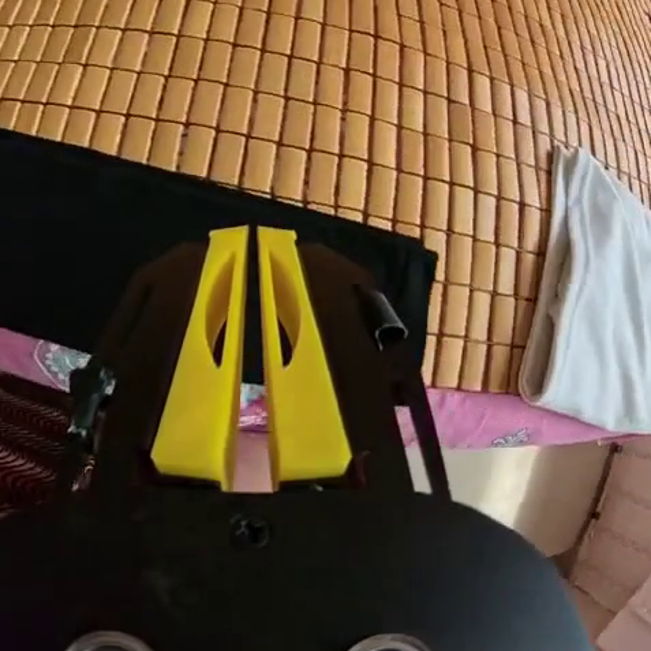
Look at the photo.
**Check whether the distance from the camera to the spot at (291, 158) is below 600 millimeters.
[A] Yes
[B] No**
A

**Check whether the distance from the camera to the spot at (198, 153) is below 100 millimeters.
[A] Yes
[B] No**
B

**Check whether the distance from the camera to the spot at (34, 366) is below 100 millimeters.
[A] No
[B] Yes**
A

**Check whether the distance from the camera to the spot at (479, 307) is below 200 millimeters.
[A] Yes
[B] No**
B

